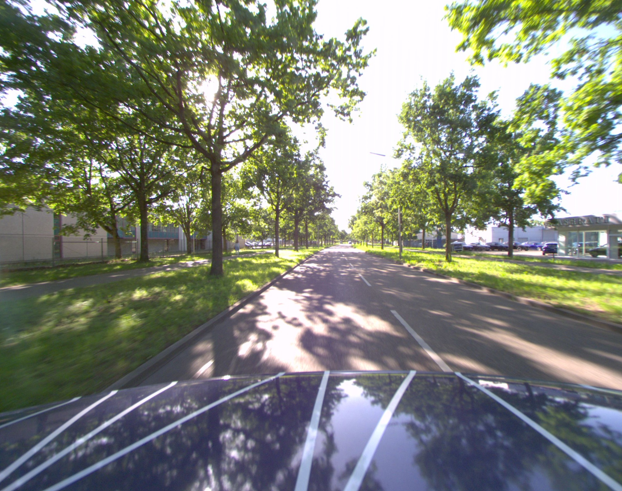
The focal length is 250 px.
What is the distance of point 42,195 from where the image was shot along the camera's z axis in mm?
17640

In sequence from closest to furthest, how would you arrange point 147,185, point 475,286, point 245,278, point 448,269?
point 475,286, point 245,278, point 448,269, point 147,185

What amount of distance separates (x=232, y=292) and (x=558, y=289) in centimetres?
1017

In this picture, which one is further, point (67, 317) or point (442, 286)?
point (442, 286)

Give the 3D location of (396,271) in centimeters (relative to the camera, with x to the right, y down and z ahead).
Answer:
(481, 145, 1381)

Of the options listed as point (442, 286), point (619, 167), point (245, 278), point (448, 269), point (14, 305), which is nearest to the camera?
point (619, 167)

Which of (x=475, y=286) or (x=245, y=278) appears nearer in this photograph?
(x=475, y=286)

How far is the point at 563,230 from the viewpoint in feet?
90.8

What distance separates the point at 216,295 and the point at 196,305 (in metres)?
1.39

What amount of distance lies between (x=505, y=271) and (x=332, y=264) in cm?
1009

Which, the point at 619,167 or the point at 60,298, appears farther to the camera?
the point at 60,298

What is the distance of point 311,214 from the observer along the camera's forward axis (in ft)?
116

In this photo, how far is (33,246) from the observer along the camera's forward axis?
26.0m

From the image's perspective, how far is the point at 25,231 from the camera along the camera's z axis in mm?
25403

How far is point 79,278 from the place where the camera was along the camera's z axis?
11.3 m

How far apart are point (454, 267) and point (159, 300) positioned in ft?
43.6

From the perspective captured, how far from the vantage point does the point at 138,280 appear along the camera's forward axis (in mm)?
10337

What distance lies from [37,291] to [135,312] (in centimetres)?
524

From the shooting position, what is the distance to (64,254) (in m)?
28.7

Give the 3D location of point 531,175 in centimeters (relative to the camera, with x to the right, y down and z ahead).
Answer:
(655, -206, 708)

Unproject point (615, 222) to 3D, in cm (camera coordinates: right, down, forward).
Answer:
(2838, -213, 2170)

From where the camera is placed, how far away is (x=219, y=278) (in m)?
10.7

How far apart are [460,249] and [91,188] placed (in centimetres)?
4288
